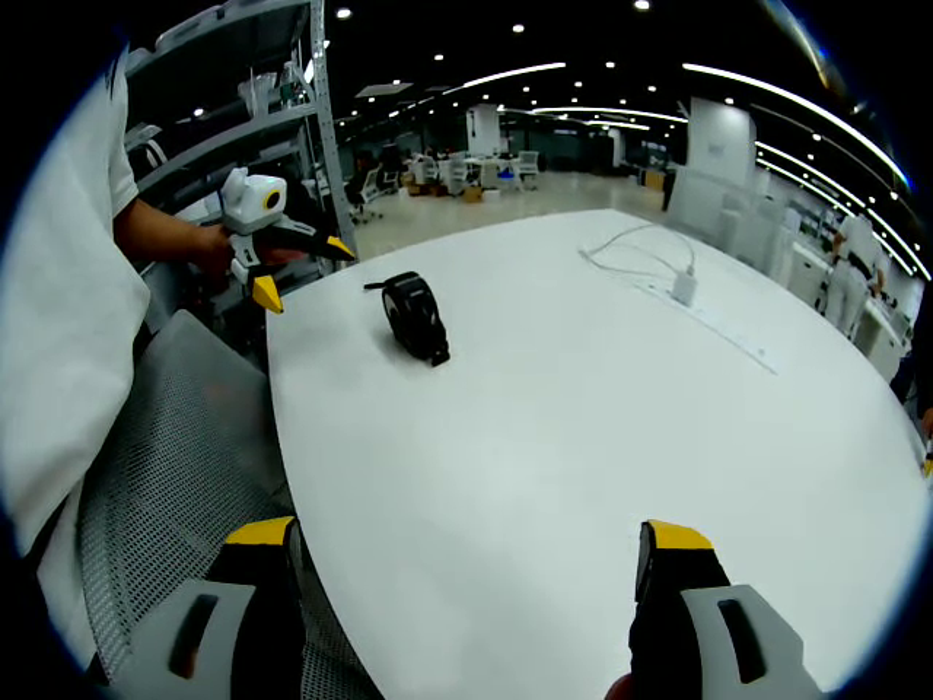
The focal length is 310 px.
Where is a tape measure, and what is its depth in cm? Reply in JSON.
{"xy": [416, 317], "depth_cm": 32.1}
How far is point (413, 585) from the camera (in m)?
0.170
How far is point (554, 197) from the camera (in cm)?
369.3
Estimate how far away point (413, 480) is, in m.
0.233
